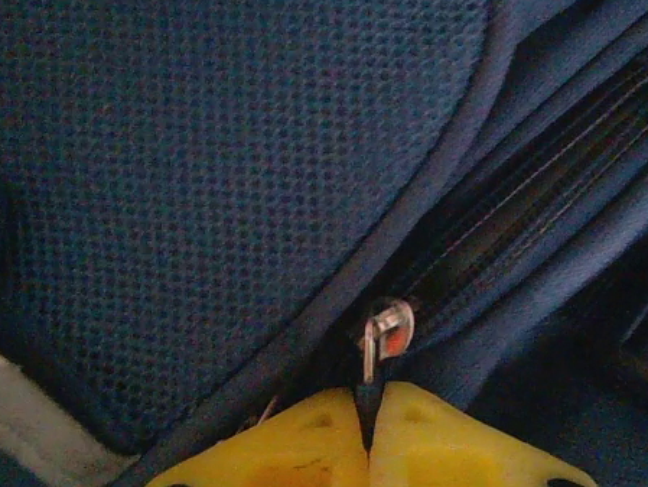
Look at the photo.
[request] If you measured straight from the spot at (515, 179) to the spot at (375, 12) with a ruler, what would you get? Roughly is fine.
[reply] around 4 cm
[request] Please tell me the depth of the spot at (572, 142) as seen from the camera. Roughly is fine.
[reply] around 10 cm
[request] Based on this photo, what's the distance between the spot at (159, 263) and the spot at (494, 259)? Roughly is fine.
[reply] around 5 cm
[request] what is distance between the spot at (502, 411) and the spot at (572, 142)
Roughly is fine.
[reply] around 5 cm
